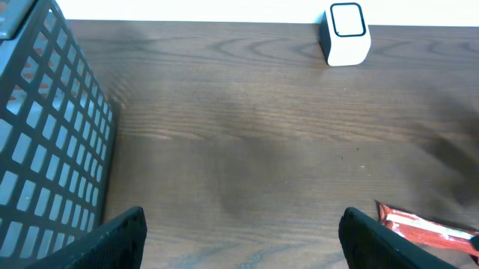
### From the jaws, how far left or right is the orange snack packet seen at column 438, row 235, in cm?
Right: 30.0 cm.

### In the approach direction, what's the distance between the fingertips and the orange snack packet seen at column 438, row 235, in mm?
192 mm.

